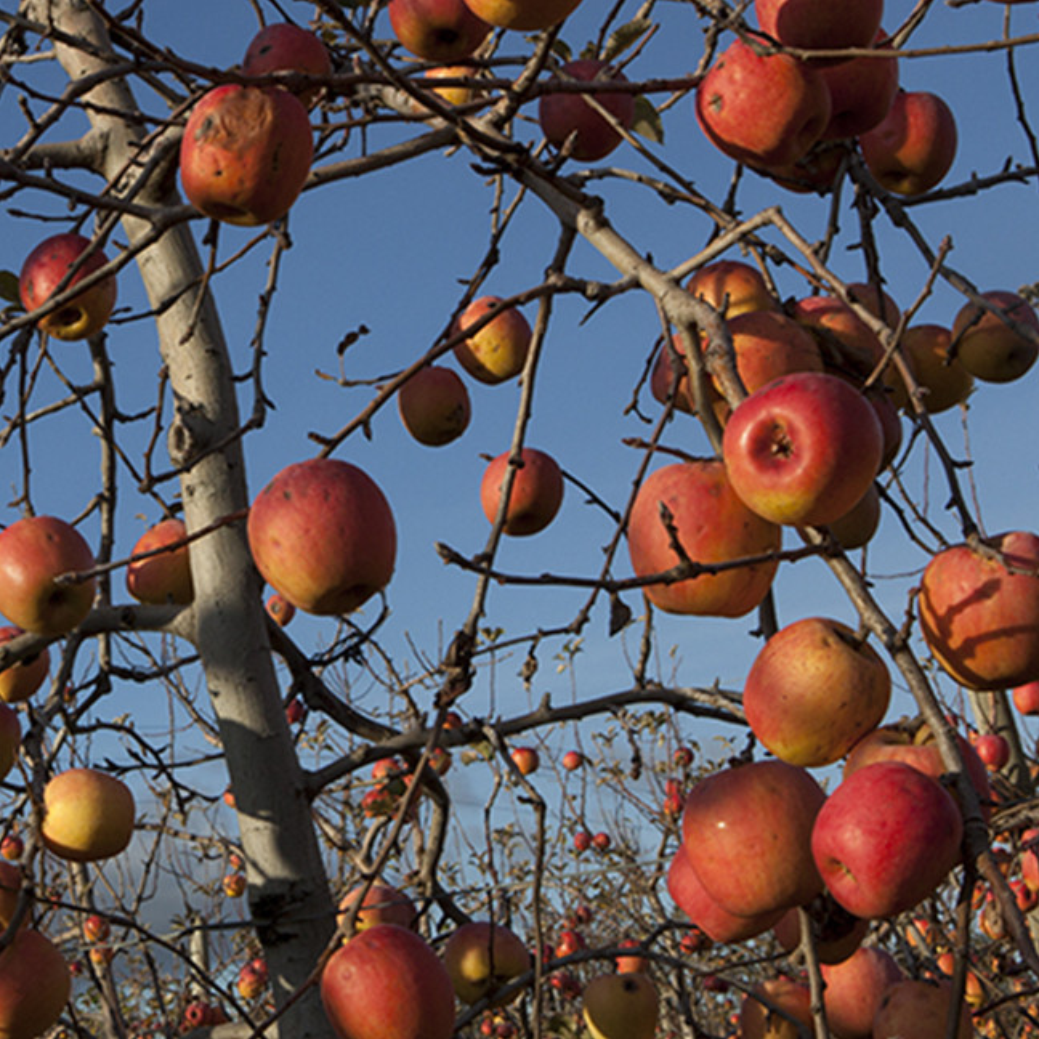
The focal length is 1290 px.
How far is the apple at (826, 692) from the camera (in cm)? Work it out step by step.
Opposite edges: (763, 746), (867, 642)
Actual span ≈ 15.7 cm
Span in pixels = √((867 - 763)² + (746 - 642)²) = 147 px
Distance from the camera = focal length · actual span / span in pixels = 1290 · 15.7 / 147 = 137.8 cm
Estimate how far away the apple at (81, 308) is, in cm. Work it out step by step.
Opposite edges: (67, 233), (67, 341)
Actual span ≈ 18.8 cm
Span in pixels = 341 - 233 = 108 px
Distance from the camera = focal length · actual span / span in pixels = 1290 · 18.8 / 108 = 224.6 cm
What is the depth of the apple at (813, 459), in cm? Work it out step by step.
Opposite edges: (722, 449), (883, 449)
Actual span ≈ 15.8 cm
Span in pixels = 883 - 722 = 161 px
Distance from the camera = focal length · actual span / span in pixels = 1290 · 15.8 / 161 = 126.6 cm
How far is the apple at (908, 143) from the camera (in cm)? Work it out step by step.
Opposite edges: (908, 92), (908, 197)
Actual span ≈ 16.0 cm
Span in pixels = 197 - 92 = 105 px
Distance from the camera = focal length · actual span / span in pixels = 1290 · 16.0 / 105 = 196.6 cm
